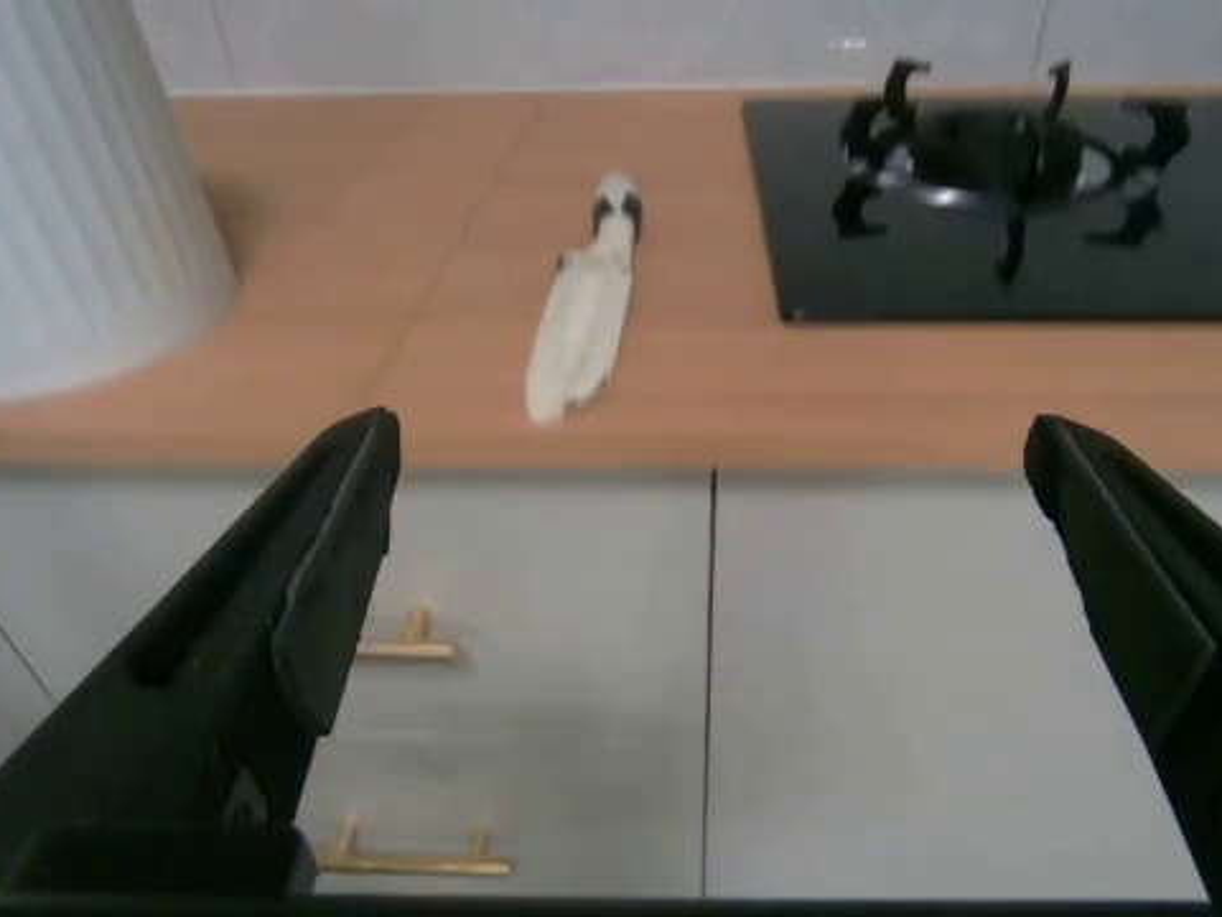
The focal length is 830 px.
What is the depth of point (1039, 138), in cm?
56.5
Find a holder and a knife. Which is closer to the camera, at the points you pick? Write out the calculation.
Holder: pixel (14, 189), depth ≈ 34.1 cm
Knife: pixel (586, 301), depth ≈ 40.5 cm
Compare the depths: 34.1 < 40.5
Closer to the camera: holder
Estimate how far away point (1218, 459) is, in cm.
35.2
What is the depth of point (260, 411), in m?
0.364
